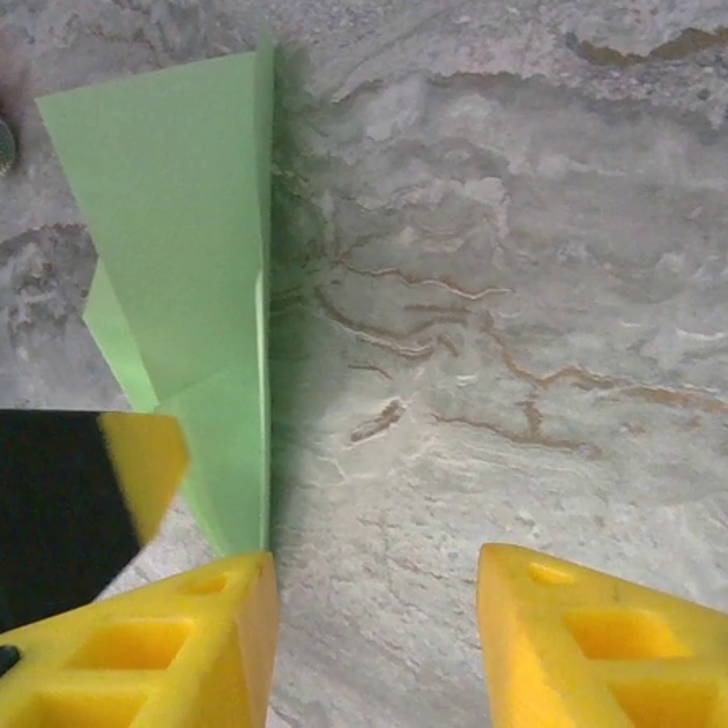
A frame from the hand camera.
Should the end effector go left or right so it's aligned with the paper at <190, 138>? My answer: left.
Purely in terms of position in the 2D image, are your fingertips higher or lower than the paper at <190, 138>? The fingertips are lower in the 2D image.
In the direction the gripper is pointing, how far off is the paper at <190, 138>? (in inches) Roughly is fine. 7 in or so.
